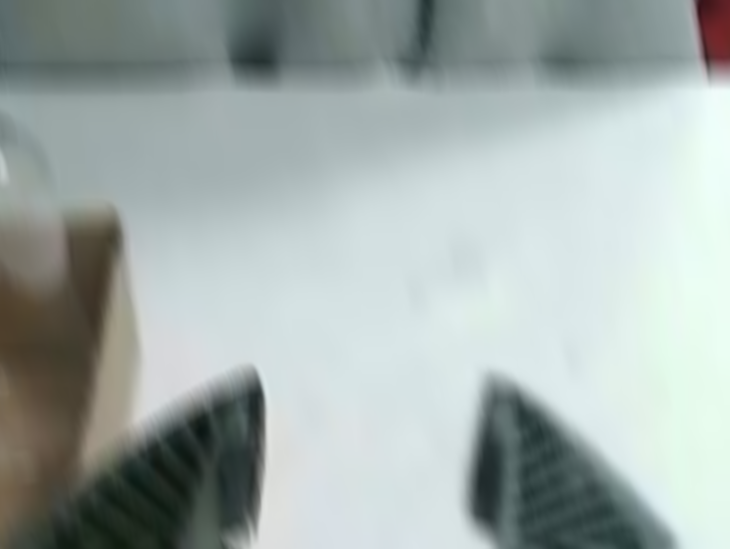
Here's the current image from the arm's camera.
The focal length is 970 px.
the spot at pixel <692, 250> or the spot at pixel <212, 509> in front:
The spot at pixel <212, 509>.
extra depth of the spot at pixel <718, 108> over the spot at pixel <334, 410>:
13.7 cm.
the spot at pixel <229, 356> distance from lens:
30.3 cm.
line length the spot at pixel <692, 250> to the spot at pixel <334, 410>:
14.7 cm.
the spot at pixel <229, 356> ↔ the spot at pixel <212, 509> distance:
19.0 cm.
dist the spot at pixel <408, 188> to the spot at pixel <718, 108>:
15.0 cm.
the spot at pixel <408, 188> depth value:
37.5 cm.
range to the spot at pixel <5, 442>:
27.4 cm.
